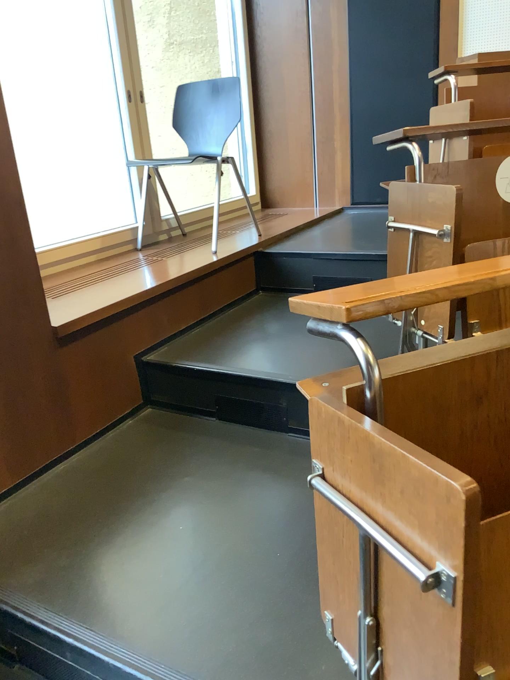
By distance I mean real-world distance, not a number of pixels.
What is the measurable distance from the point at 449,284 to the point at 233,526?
3.25 feet

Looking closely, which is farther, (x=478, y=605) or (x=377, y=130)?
(x=377, y=130)

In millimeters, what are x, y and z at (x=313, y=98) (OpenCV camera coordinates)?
(403, -1582, 3822)

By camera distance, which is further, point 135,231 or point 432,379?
point 135,231

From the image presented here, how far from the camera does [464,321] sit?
1609 millimetres

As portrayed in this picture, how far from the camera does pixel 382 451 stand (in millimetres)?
661

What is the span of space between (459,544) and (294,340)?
1.73m

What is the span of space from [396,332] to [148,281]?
1014 mm

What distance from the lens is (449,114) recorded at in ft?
8.61

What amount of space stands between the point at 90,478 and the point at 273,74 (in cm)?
314

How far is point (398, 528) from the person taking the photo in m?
0.66

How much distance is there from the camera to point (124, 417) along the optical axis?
221cm

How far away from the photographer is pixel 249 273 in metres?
3.02

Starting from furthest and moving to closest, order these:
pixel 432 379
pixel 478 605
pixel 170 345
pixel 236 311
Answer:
pixel 236 311 → pixel 170 345 → pixel 432 379 → pixel 478 605

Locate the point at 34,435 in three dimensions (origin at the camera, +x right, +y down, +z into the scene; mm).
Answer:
(-712, 335, 1837)

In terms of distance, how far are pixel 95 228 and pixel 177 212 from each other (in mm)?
733

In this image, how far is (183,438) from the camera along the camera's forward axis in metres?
2.05

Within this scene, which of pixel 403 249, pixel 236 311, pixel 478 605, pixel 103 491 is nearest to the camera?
pixel 478 605

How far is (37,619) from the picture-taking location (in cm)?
130

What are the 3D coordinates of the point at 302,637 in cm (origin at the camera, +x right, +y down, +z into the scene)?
(10, 64, 119)

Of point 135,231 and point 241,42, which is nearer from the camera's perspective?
point 135,231

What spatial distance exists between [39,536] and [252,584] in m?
0.62

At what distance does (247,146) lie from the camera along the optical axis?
4.16m
